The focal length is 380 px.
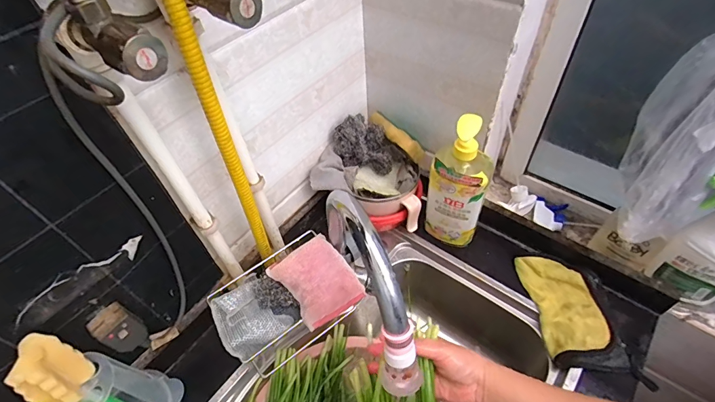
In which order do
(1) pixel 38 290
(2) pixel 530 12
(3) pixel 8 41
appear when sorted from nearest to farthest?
(3) pixel 8 41 < (1) pixel 38 290 < (2) pixel 530 12

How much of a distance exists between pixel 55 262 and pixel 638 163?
0.73 meters

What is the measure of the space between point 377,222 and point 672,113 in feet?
1.50

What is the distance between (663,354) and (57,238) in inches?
37.89

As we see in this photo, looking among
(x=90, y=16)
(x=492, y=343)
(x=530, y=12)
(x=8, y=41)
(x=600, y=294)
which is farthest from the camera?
(x=492, y=343)

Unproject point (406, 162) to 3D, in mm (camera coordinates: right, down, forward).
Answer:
(95, -75, 740)

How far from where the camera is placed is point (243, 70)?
48.6cm

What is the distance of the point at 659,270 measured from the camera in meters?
0.64

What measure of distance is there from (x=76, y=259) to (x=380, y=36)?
1.744 ft

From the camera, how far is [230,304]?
49.7cm

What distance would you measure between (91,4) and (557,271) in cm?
70.7

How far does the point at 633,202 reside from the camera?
1.745ft

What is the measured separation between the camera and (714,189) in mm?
498

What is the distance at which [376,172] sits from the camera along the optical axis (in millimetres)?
735

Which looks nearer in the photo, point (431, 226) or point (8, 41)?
point (8, 41)

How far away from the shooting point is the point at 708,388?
686mm

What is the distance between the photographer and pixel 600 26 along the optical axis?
0.88 m

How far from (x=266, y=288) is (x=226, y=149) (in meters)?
0.20

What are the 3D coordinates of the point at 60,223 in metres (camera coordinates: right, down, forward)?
(-0.309, 0.024, 0.394)

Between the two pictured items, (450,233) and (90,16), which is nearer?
(90,16)

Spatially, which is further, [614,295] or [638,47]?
[638,47]

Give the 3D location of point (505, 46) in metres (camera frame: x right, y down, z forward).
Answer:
(0.201, -0.209, 0.515)

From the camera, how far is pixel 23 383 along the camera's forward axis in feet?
1.20
